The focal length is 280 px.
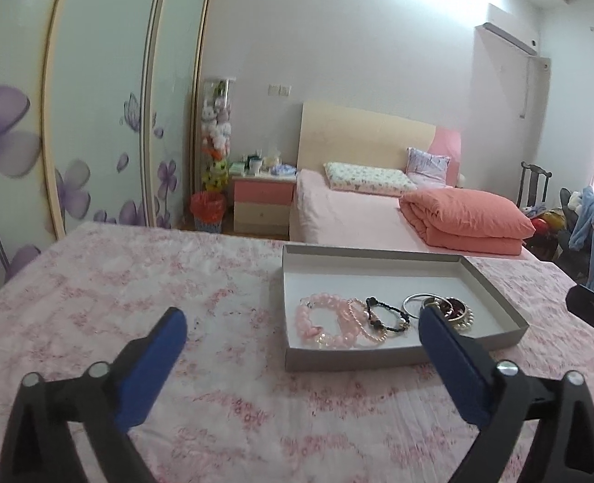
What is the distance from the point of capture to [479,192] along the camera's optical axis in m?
1.39

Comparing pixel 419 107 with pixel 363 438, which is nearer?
pixel 363 438

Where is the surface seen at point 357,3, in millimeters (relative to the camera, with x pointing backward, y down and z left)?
(-1706, -1983, -498)

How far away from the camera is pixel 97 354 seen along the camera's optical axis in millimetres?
226

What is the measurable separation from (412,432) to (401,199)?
164.1cm

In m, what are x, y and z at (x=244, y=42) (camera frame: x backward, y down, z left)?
(-1.843, -1.589, 0.438)

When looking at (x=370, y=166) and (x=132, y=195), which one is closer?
(x=132, y=195)

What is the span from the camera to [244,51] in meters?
1.88

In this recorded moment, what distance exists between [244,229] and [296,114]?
1.01 meters

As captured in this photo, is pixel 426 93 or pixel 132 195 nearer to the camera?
pixel 132 195

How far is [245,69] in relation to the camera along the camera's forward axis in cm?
194.8

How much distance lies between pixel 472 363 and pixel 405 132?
96.40 inches

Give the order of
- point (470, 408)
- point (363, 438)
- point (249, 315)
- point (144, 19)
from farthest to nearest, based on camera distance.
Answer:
1. point (144, 19)
2. point (249, 315)
3. point (363, 438)
4. point (470, 408)

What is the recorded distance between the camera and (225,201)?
2077 mm

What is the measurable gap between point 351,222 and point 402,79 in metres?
1.53

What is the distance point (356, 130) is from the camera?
7.014 feet

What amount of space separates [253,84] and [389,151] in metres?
1.25

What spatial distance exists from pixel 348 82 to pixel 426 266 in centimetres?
207.8

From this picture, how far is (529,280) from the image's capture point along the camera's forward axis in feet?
1.49

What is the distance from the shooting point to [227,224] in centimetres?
219.9

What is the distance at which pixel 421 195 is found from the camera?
141.8 cm

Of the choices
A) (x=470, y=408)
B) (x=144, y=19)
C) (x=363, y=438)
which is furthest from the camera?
(x=144, y=19)

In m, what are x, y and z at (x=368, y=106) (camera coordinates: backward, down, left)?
(-2.119, -1.123, -0.596)
